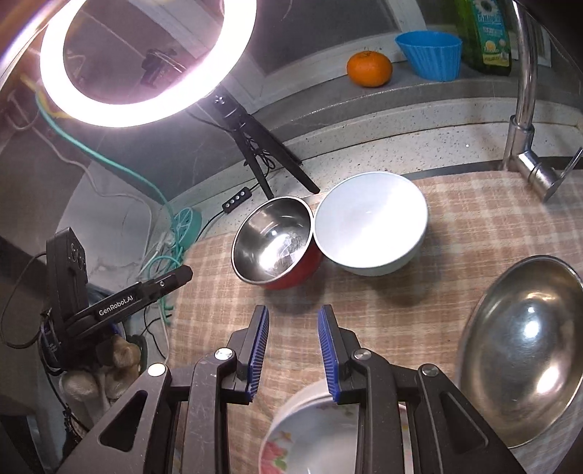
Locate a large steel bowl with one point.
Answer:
[525, 350]

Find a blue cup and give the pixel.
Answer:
(430, 55)

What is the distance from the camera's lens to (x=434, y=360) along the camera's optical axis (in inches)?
6.37

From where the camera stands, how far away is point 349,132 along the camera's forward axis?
33.6 centimetres

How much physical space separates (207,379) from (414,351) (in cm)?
18.9

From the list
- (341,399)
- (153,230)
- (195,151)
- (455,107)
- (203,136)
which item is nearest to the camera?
(341,399)

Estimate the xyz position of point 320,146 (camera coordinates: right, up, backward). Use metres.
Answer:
(0.050, 0.192, -0.373)

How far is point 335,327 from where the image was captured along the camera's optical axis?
0.326 feet

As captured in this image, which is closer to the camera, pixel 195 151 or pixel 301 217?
pixel 301 217

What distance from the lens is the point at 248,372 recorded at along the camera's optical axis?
0.239 feet

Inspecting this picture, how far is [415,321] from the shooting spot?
0.611 ft

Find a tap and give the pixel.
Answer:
(525, 109)

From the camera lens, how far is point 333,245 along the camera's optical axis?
0.197 meters

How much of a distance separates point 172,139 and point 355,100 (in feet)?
1.173

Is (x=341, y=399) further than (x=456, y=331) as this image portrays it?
No

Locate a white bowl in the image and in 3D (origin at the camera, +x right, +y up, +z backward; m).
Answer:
[370,222], at (0.069, 0.027, -0.192)

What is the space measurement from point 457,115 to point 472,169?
0.112m

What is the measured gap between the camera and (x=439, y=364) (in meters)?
0.158

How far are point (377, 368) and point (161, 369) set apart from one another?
0.078 metres

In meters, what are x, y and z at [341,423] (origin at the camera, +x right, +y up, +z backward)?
(0.042, -0.146, -0.151)

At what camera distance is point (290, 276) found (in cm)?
22.4
